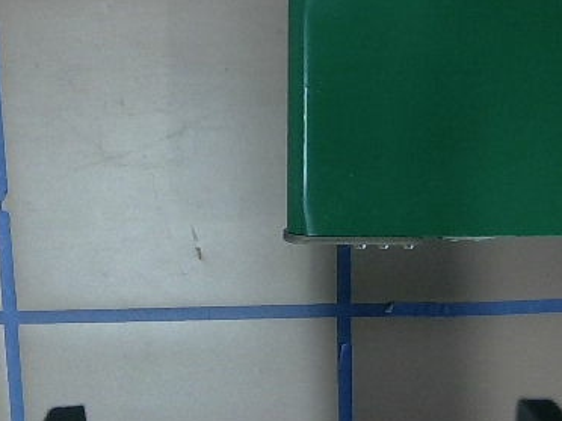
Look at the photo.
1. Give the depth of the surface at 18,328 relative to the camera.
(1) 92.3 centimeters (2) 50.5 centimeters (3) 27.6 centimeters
2
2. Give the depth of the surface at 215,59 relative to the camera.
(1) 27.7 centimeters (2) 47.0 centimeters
2
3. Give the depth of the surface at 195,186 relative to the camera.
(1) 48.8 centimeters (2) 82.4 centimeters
1
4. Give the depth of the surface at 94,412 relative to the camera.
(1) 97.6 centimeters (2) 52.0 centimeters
2
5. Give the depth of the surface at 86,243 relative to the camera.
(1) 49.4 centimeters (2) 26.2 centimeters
1
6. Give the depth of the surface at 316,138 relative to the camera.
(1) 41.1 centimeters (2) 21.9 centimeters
1
